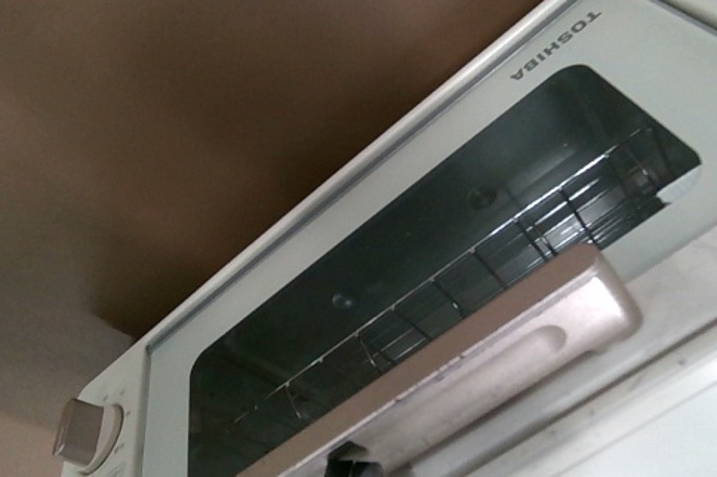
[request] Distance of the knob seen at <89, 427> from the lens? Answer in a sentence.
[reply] In this image, the depth of the knob seen at <89, 427> is roughly 11.2 inches.
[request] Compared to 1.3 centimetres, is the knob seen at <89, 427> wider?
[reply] yes
